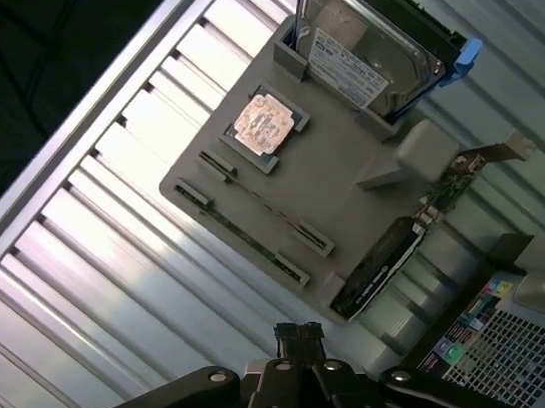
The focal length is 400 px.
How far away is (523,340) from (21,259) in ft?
1.409

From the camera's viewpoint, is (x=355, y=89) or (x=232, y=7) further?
(x=232, y=7)

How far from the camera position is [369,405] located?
0.276ft

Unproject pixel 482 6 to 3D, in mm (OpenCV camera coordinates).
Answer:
(199, -188, 375)

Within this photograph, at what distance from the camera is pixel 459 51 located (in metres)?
0.218

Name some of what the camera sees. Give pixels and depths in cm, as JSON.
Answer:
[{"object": "tray", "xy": [345, 173], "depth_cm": 36.3}, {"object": "square CPU chip", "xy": [264, 125], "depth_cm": 35.1}, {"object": "expansion card", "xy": [384, 270], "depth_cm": 29.0}, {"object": "ram", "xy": [266, 206], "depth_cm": 35.8}]

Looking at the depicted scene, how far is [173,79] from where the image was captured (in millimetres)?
375

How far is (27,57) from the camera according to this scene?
1.169 meters

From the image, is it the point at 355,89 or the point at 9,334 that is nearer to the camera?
the point at 355,89

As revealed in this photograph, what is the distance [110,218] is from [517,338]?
352 mm

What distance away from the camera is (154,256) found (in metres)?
0.372

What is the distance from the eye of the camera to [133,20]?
117.8cm

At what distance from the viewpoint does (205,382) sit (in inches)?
3.81

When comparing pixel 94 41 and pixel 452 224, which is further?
pixel 94 41

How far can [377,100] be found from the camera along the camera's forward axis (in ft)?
1.004

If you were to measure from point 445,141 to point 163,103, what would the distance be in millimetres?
259

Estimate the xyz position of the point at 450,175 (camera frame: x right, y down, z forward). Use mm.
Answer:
(149, -24, 329)

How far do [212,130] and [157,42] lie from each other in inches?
3.95
